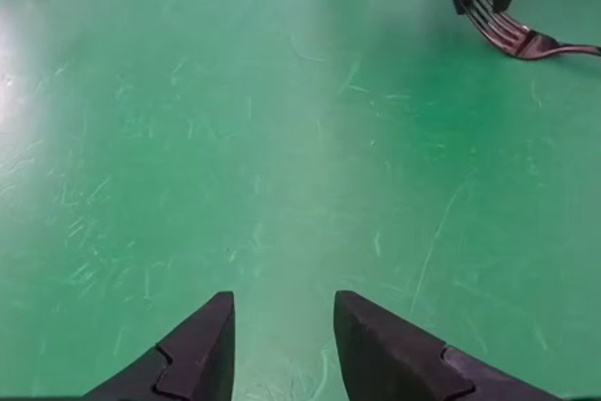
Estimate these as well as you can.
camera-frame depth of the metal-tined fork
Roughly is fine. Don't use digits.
eleven inches
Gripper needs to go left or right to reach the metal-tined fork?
right
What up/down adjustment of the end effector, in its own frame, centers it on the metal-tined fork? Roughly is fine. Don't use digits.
three inches up
